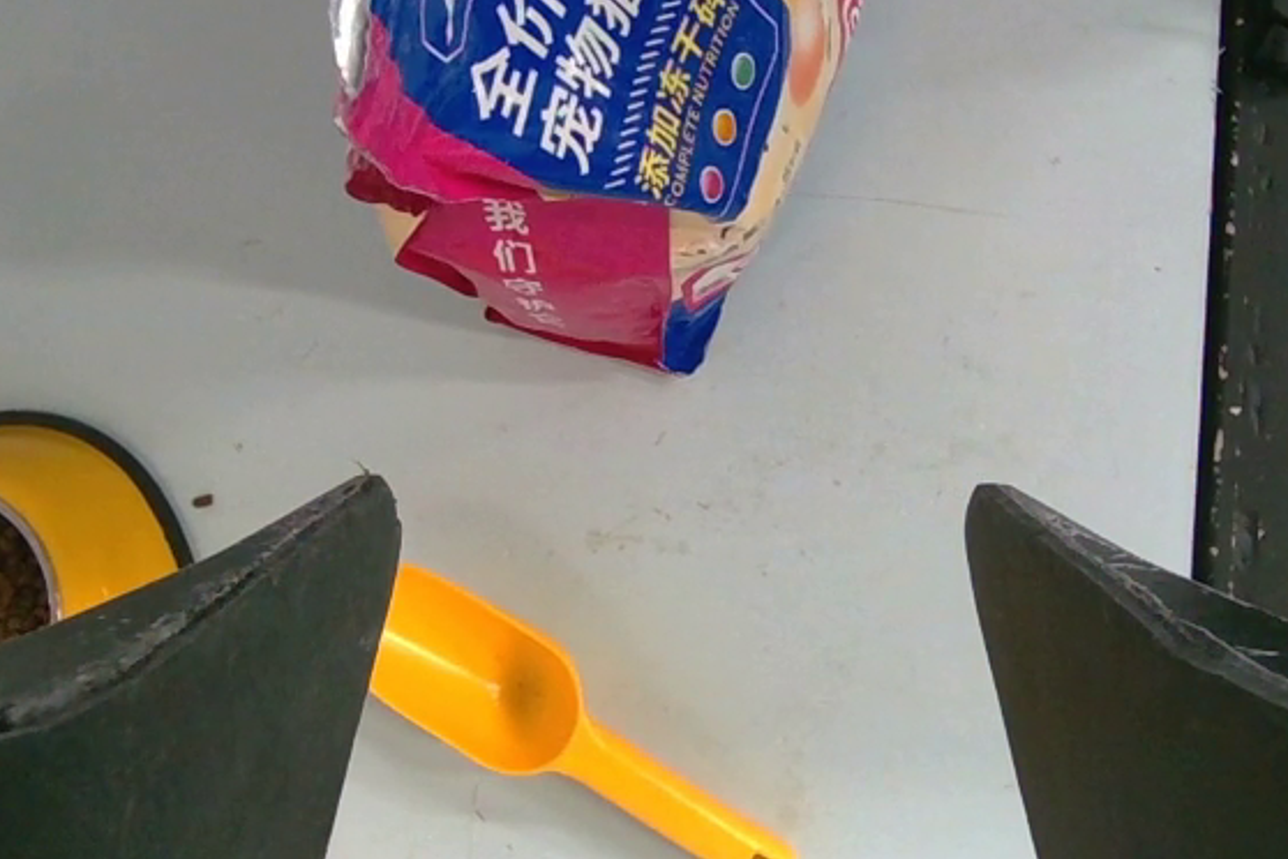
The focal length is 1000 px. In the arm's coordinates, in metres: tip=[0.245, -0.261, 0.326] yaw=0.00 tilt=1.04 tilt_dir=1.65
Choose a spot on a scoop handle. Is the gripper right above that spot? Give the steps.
Scoop handle: at (603, 763)
Where the gripper would land: (770, 526)
Error right in the picture ≈ -0.070 m
Error up in the picture ≈ -0.099 m
Picture right, in the arm's axes = (cos(yaw), sin(yaw)) = (cos(0.00), sin(0.00)) = (1.000, 0.000)
Picture up, in the arm's axes = (-sin(yaw), cos(yaw)) = (0.000, 1.000)
Move = error right · picture right + error up · picture up = -0.070 · (1.000, 0.000) + (-0.099) · (0.000, 1.000) = (-0.070, -0.099) m
Target = tip + move = (0.245, -0.261) + (-0.070, -0.099) = (0.175, -0.360) m
Distance to move = √((-0.070)² + (-0.099)²) = 0.121 m
Lined up (within 0.02 m)? 0.121 ≥ 0.02, so no
